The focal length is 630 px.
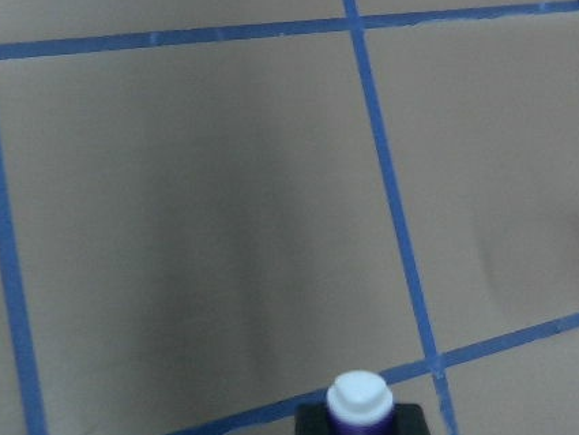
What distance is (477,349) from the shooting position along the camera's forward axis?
1.402ft

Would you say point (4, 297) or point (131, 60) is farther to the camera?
point (131, 60)

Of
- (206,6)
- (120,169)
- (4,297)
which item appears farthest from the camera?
(206,6)

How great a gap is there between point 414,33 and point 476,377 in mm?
248

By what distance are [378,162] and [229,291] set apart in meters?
0.135

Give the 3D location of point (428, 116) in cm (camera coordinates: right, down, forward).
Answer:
(10.0, -7.2, 45.1)

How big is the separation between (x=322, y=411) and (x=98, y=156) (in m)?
0.271

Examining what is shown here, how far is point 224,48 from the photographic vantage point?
416 millimetres

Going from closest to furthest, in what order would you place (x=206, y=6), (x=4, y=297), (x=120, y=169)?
(x=4, y=297)
(x=120, y=169)
(x=206, y=6)

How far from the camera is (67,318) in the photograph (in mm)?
359

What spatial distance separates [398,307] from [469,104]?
16.2cm

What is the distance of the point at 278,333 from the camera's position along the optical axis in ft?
1.282

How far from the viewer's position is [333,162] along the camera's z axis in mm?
423

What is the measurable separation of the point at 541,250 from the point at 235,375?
241 millimetres

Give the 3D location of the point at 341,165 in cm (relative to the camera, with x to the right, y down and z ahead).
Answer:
(3.5, -3.5, 42.4)

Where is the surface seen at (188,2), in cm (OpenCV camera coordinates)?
(-6.6, -14.1, 41.5)

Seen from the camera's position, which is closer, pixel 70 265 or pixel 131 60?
pixel 70 265

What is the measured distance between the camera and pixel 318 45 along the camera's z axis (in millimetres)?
436

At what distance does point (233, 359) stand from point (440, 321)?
0.469ft

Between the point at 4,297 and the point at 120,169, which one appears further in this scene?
the point at 120,169

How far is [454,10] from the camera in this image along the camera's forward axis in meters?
0.475

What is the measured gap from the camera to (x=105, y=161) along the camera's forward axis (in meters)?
0.381

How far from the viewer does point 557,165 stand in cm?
47.5
